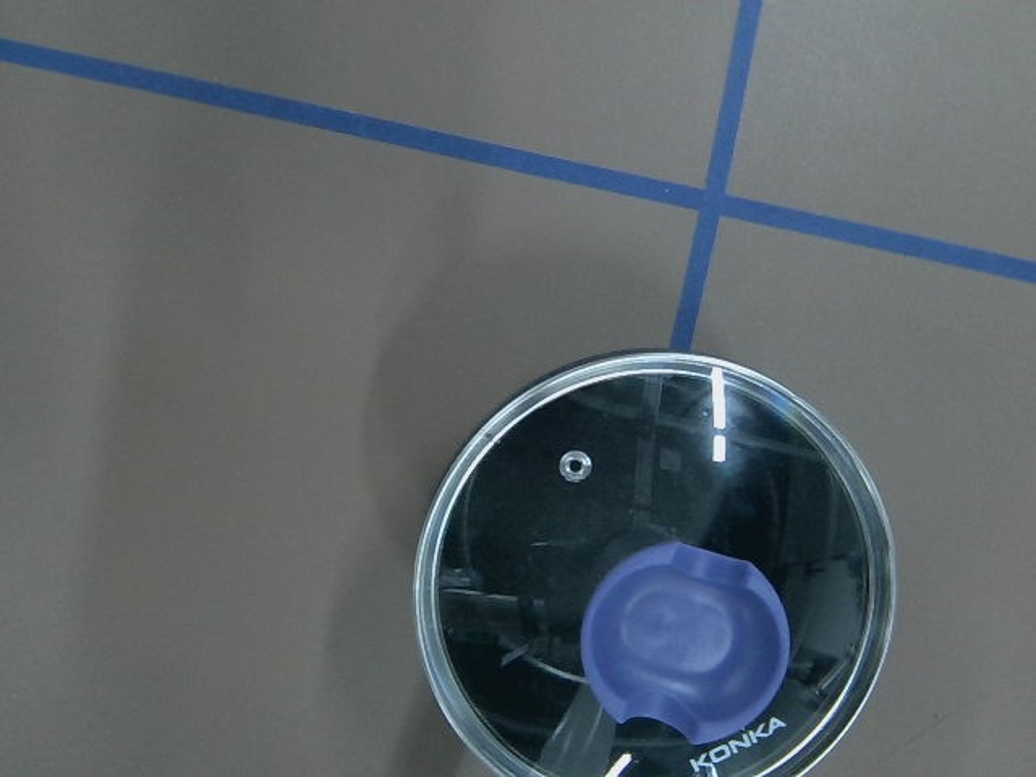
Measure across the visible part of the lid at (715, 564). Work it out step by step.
True span ≈ 17.4 cm
Opposite edges: (418, 564), (891, 564)
Span in pixels = 891 - 418 = 473 px
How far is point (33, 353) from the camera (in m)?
0.35
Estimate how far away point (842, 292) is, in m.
0.36
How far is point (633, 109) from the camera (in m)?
0.35
